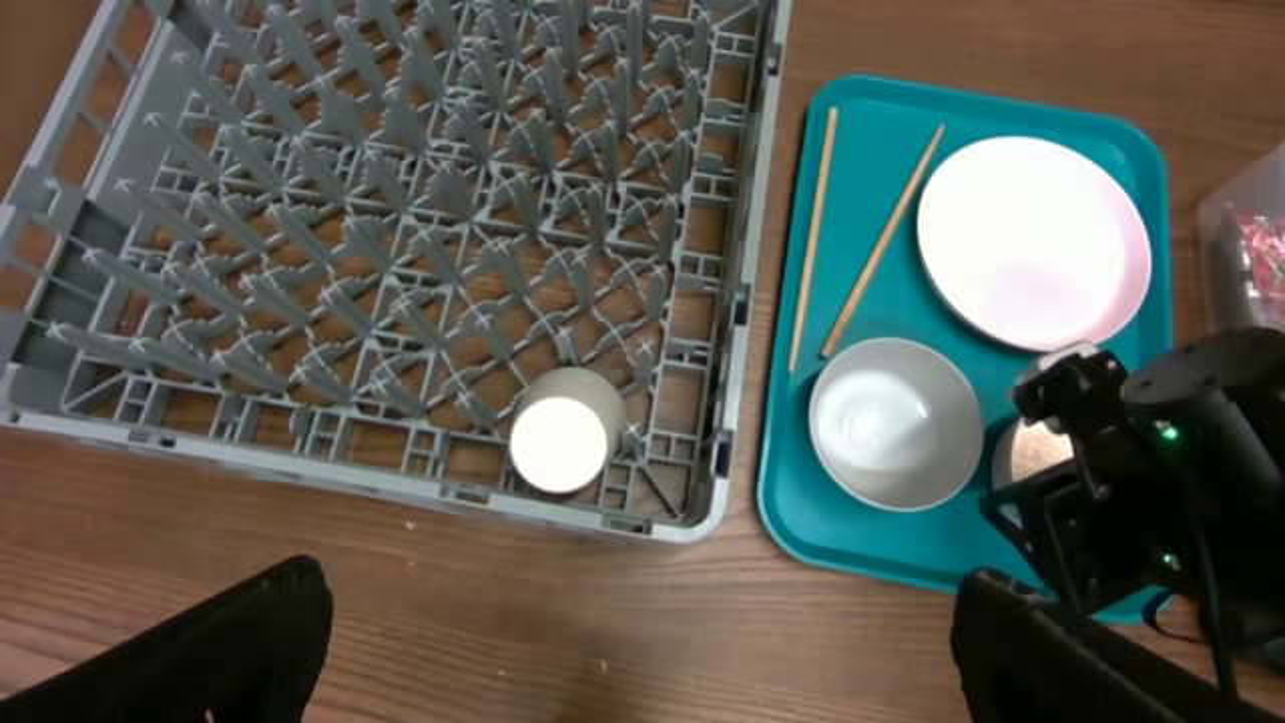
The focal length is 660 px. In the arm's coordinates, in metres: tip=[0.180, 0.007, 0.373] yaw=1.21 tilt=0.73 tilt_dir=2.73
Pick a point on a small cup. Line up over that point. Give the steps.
Small cup: at (569, 424)
Where the gripper would land: (617, 558)
Gap right in the image ≈ -0.029 m
Gap up in the image ≈ 0.074 m
Image right, in the arm's axes = (cos(yaw), sin(yaw)) = (cos(1.21), sin(1.21)) = (0.353, 0.936)
Image up, in the arm's axes = (-sin(yaw), cos(yaw)) = (-0.936, 0.353)
Move = gap right × image right + gap up × image up = -0.029 × (0.353, 0.936) + 0.074 × (-0.936, 0.353) = (-0.080, -0.001) m
Goal = tip + move = (0.180, 0.007) + (-0.080, -0.001) = (0.100, 0.006) m
Distance to move = √((-0.080)² + (-0.001)²) = 0.080 m
Lined up before moving (within 0.02 m)? 0.080 ≥ 0.02, so no
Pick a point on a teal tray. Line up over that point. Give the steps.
Teal tray: at (920, 549)
Where the gripper would land: (617, 558)
Gap right in the image ≈ 0.217 m
Gap up in the image ≈ 0.007 m
Image right, in the arm's axes = (cos(yaw), sin(yaw)) = (cos(1.21), sin(1.21)) = (0.353, 0.936)
Image up, in the arm's axes = (-sin(yaw), cos(yaw)) = (-0.936, 0.353)
Move = gap right × image right + gap up × image up = 0.217 × (0.353, 0.936) + 0.007 × (-0.936, 0.353) = (0.070, 0.206) m
Goal = tip + move = (0.180, 0.007) + (0.070, 0.206) = (0.250, 0.213) m
Distance to move = √(0.070² + 0.206²) = 0.218 m
Lined up before moving (within 0.02 m)? 0.218 ≥ 0.02, so no
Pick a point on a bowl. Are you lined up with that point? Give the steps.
Bowl: at (894, 412)
Where the gripper would land: (617, 558)
Gap right in the image ≈ 0.205 m
Gap up in the image ≈ 0.105 m
Image right, in the arm's axes = (cos(yaw), sin(yaw)) = (cos(1.21), sin(1.21)) = (0.353, 0.936)
Image up, in the arm's axes = (-sin(yaw), cos(yaw)) = (-0.936, 0.353)
Move = gap right × image right + gap up × image up = 0.205 × (0.353, 0.936) + 0.105 × (-0.936, 0.353) = (-0.026, 0.229) m
Goal = tip + move = (0.180, 0.007) + (-0.026, 0.229) = (0.154, 0.236) m
Distance to move = √((-0.026)² + 0.229²) = 0.230 m
Lined up (within 0.02 m)? 0.230 ≥ 0.02, so no
